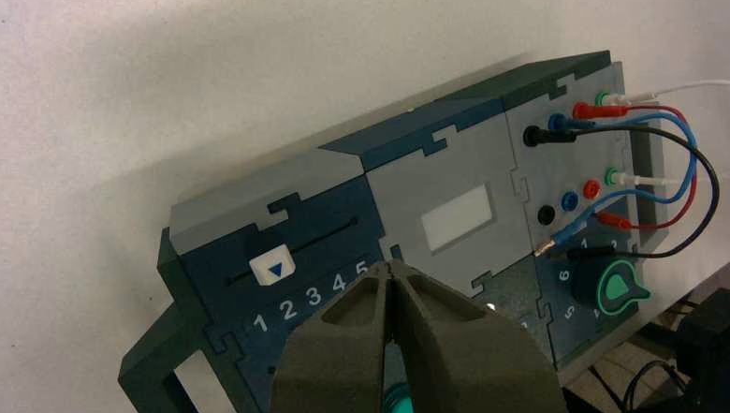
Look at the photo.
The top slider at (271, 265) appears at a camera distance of 7.8in.
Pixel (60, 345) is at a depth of 9.7in.
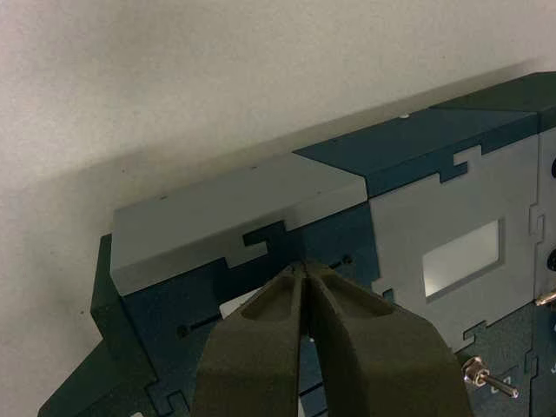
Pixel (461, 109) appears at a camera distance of 8.5in.
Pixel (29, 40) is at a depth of 6.7in.
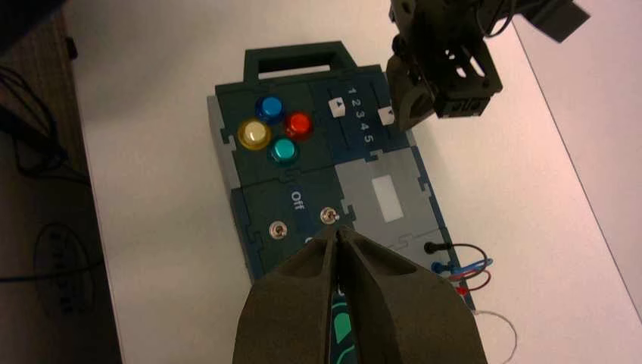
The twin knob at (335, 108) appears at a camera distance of 13.7in.
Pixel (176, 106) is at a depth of 15.6in.
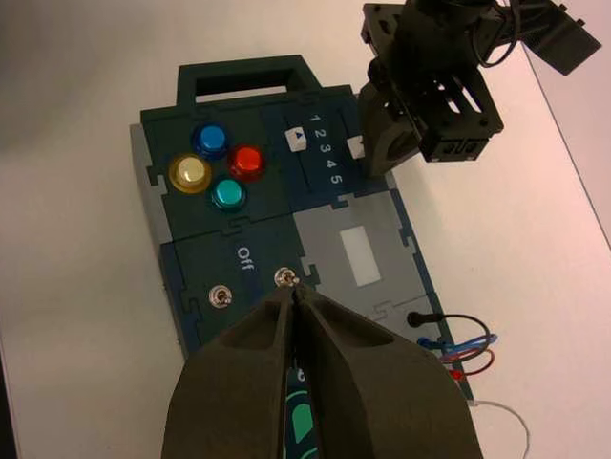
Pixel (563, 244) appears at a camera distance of 22.6in.
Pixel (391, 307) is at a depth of 13.9in.
